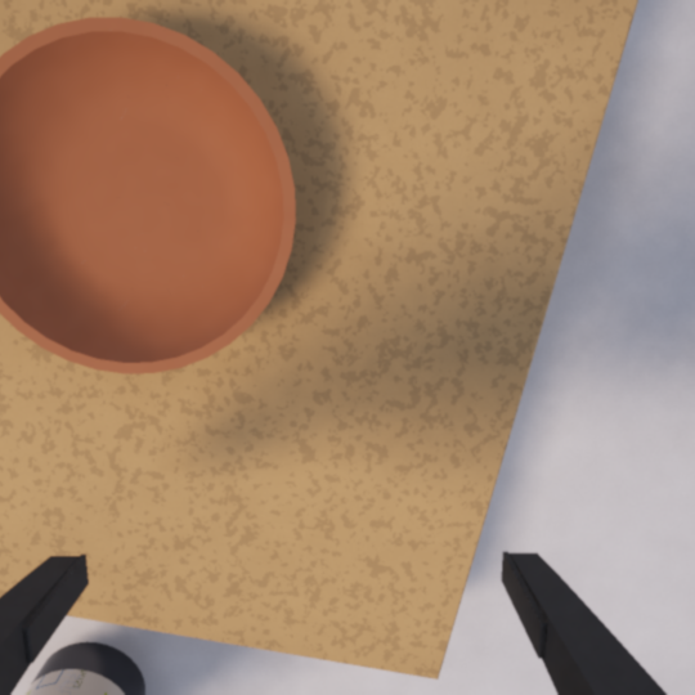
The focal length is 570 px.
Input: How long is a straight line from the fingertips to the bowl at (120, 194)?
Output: ~4.3 inches
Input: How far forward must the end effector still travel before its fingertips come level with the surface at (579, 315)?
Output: ~3.2 inches
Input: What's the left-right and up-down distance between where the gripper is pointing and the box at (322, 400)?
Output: right: 0.2 inches; up: 1.2 inches
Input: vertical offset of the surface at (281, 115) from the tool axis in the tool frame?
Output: up: 4.4 inches
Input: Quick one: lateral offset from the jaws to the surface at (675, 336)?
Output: right: 5.4 inches
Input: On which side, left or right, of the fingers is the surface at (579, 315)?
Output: right
